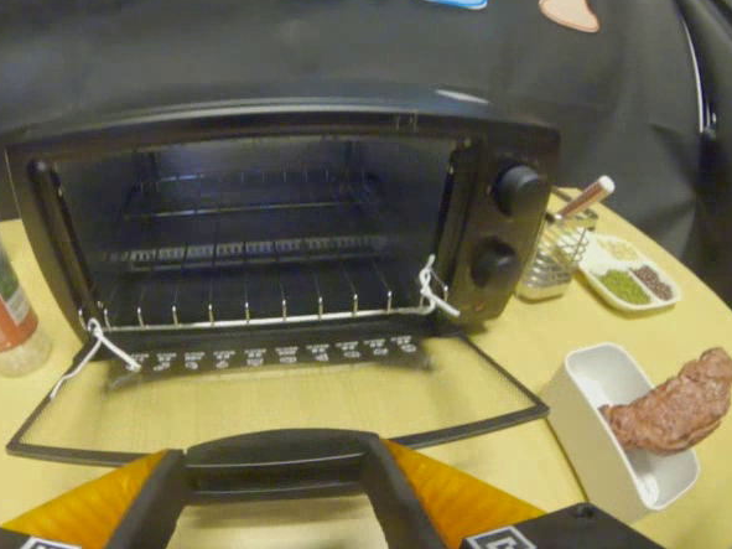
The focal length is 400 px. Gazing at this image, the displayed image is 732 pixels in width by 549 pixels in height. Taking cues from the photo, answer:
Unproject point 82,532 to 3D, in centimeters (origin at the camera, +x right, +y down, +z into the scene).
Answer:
(-6.9, 8.1, 6.4)

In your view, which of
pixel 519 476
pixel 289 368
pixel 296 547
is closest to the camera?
pixel 296 547

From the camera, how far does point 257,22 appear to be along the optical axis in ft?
1.371

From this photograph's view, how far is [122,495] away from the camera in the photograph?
0.089m

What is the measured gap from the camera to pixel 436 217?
0.869 feet

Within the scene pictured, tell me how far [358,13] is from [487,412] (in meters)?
0.563

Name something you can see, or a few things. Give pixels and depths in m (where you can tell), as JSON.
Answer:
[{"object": "door handle", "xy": [235, 464], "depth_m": 0.126}, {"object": "wire basket", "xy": [557, 252]}, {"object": "white dish", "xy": [590, 420]}, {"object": "black electric oven", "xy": [273, 124], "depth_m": 0.178}]

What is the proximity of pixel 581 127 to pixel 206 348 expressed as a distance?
32.25 inches

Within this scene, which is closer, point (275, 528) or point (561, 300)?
point (275, 528)

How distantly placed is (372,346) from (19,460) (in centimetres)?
27.7

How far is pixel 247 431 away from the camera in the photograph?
0.223m

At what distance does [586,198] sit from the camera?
0.927 feet

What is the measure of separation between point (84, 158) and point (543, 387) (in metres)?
0.358

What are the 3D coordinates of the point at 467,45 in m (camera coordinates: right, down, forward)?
(0.192, -0.410, 0.529)

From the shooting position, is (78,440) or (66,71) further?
(66,71)

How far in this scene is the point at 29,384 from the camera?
0.211 m

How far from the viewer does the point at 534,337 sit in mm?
336

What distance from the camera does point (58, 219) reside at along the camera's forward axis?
6.99 inches
